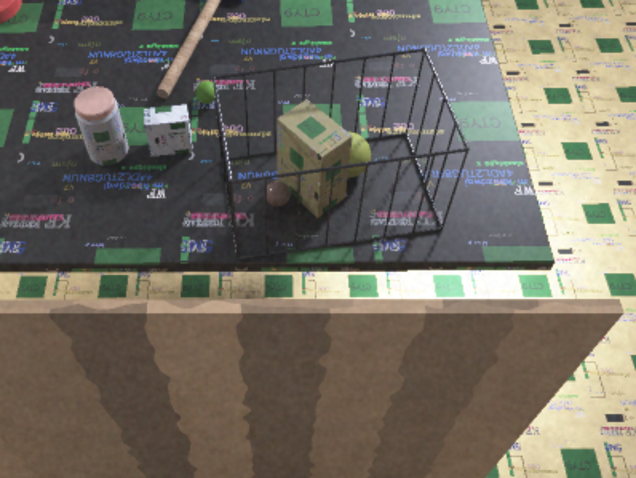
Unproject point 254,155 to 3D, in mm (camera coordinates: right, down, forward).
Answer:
(-111, -146, 1255)

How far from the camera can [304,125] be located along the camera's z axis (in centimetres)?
109.0

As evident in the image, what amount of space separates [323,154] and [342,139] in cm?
4.0

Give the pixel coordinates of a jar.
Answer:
[101,125]

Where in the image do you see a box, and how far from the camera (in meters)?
[168,130], 1.197 meters

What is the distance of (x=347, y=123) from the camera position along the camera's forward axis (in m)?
1.31

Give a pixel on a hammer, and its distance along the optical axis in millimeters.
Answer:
(197, 29), 1390 millimeters

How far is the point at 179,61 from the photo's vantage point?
134.1 cm

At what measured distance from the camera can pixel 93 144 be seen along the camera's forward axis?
1.18m

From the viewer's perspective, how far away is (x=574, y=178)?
7.601 ft

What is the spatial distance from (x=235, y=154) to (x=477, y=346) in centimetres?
50.7

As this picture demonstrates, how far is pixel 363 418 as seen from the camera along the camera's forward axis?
51.85 inches

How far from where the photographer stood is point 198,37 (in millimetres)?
1389

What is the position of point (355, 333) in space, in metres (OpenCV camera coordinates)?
(0.049, 0.127, 1.019)

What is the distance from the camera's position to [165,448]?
1.46 m
